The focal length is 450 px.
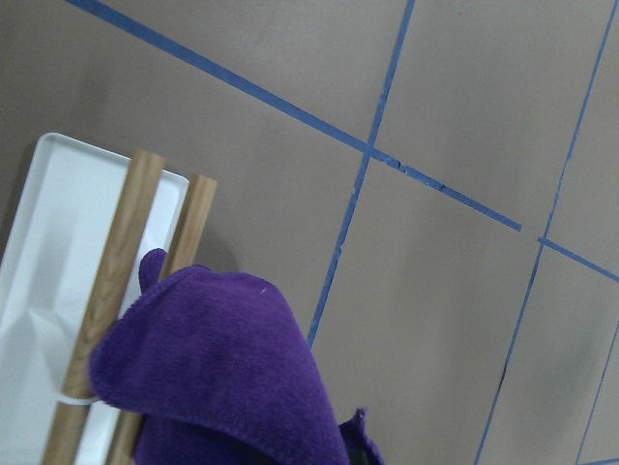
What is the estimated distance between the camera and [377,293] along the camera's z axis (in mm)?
514

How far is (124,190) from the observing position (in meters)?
0.21

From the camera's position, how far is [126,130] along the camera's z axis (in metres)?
0.33

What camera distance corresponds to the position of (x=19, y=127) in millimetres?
294

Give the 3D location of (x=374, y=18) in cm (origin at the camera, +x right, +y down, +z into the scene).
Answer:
(6.4, -21.3, 44.3)

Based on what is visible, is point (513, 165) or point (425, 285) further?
point (513, 165)

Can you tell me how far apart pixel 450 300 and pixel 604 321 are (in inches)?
20.65

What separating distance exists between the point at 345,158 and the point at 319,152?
33 millimetres

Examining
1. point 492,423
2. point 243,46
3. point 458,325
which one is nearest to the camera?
point 243,46

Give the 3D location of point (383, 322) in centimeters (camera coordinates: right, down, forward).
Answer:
(8.6, 10.2, 52.9)

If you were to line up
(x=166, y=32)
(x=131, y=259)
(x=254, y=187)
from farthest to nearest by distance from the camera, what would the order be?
1. (x=254, y=187)
2. (x=166, y=32)
3. (x=131, y=259)

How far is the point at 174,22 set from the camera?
33.7cm

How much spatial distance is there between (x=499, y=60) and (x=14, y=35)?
1.707ft

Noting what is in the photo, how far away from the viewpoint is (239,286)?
22.6 cm

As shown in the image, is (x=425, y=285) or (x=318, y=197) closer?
(x=318, y=197)

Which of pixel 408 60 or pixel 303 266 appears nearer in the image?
pixel 303 266

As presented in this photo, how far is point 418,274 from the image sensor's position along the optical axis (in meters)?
0.55

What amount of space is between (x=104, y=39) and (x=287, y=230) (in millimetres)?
213

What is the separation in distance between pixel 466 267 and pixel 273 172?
0.33 m

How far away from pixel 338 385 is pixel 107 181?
0.33 metres

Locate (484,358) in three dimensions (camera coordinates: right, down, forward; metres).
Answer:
(0.258, 0.183, 0.667)

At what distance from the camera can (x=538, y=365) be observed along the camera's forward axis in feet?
2.53

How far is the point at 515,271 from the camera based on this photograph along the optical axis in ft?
2.22
